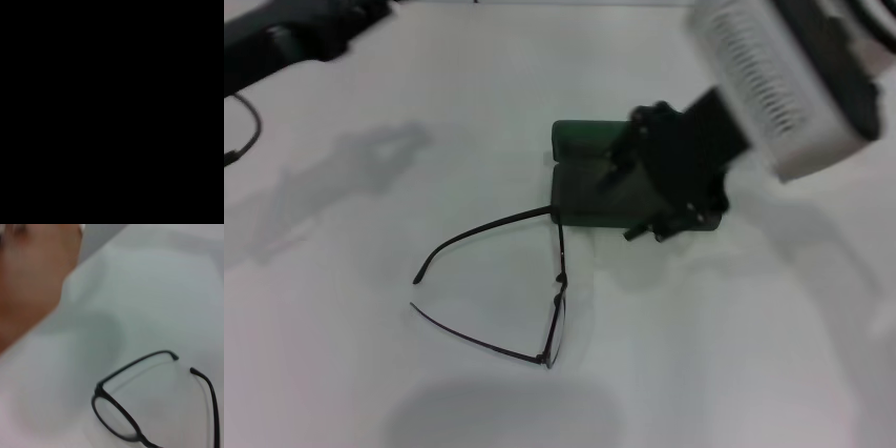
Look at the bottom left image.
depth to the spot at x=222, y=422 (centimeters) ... 36.6
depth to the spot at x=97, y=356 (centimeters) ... 34.5
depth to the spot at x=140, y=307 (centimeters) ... 40.8
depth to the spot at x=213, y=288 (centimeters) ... 48.6
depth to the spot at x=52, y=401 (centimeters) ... 30.3
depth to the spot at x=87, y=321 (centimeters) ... 36.4
